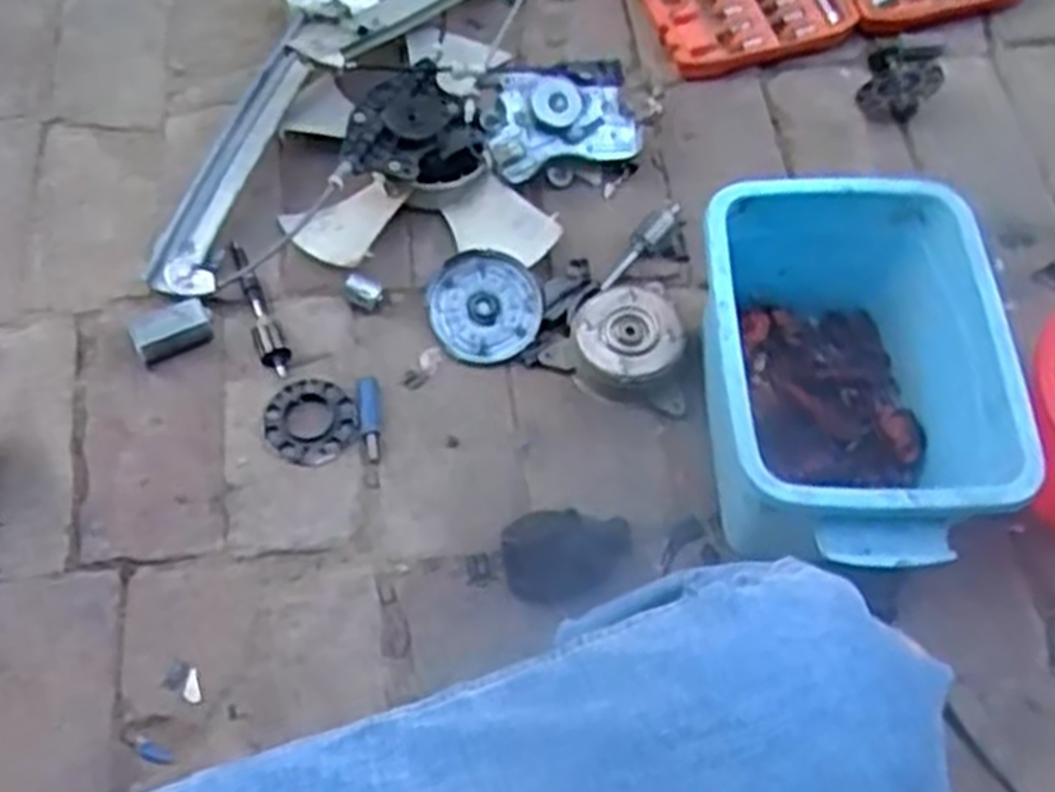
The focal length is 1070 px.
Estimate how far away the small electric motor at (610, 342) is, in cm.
90.8
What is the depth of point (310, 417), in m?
0.895
